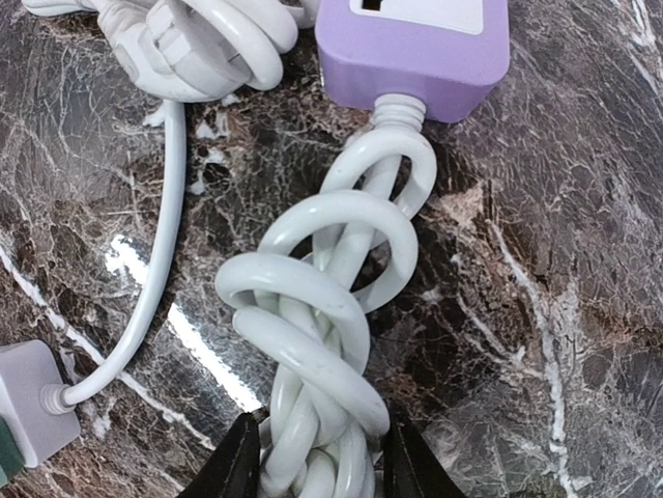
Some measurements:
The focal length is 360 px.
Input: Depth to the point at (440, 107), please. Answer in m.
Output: About 0.088 m
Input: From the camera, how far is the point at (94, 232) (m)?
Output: About 0.115 m
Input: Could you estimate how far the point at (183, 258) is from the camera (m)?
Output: About 0.112 m
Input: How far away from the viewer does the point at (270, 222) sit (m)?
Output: About 0.109 m
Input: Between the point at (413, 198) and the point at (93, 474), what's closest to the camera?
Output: The point at (413, 198)
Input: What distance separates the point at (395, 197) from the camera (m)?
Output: About 0.105 m
